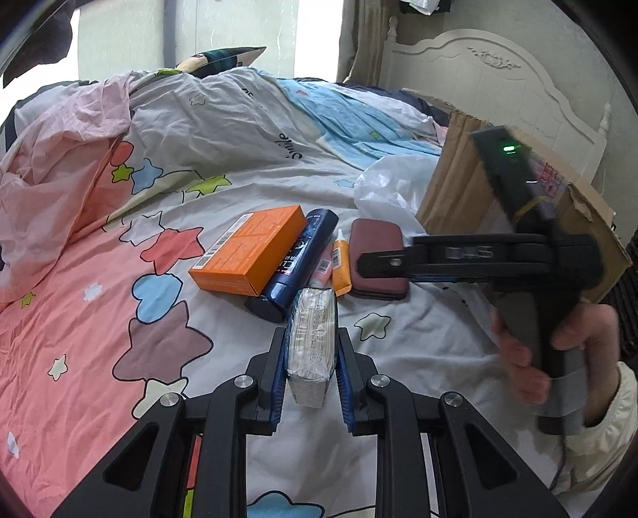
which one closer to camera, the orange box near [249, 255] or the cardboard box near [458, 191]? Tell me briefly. the orange box
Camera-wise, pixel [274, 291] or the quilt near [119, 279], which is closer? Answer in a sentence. That's pixel [274, 291].
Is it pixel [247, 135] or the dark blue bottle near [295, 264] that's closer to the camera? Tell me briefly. The dark blue bottle near [295, 264], I think.
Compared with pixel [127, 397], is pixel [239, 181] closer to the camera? no
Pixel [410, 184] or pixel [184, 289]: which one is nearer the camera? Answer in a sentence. The closer one is pixel [184, 289].
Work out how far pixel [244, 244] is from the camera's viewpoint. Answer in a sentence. It's roughly 20 centimetres from the lens.
